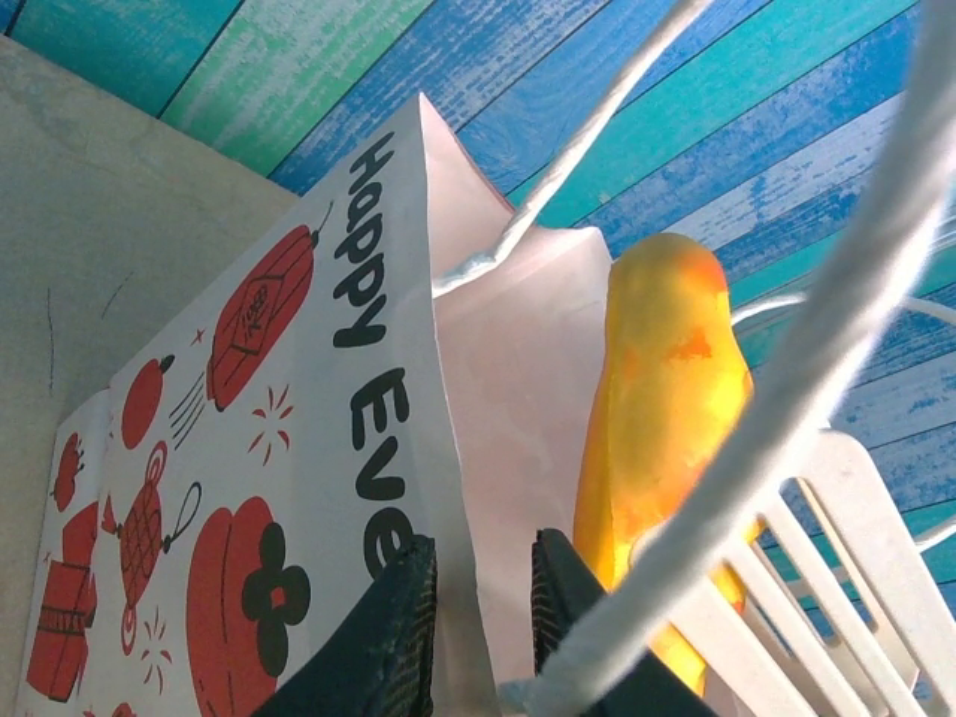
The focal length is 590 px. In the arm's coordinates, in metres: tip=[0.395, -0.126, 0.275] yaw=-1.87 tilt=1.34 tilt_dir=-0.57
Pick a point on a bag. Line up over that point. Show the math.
Bag: pixel (323, 414)
Going straight down, the gripper lands at: (484, 561)
Error right in the image ~ -0.011 m
Error up in the image ~ 0.045 m
Image right, in the arm's axes = (cos(yaw), sin(yaw)) = (cos(-1.87), sin(-1.87)) = (-0.295, -0.956)
Image up, in the arm's axes = (-sin(yaw), cos(yaw)) = (0.956, -0.295)
Move = error right * image right + error up * image up = -0.011 * (-0.295, -0.956) + 0.045 * (0.956, -0.295) = (0.046, -0.003) m
Target = tip + move = (0.395, -0.126) + (0.046, -0.003) = (0.441, -0.129) m
Length of the move = sqrt(0.046**2 + (-0.003)**2) = 0.046 m
Lined up before the move (within 0.02 m)? 0.046 >= 0.02, so no
